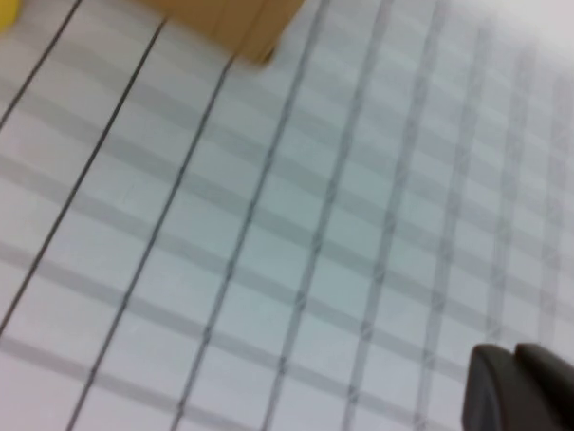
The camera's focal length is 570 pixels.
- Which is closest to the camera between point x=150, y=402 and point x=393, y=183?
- point x=150, y=402
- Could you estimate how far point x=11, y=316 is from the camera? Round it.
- around 11 inches
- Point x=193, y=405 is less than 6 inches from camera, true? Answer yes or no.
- no
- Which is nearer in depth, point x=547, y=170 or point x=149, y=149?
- point x=149, y=149
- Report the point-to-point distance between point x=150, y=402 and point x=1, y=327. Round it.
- around 3 inches
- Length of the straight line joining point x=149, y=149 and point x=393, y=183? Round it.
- around 7 inches
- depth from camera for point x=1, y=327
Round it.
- around 11 inches
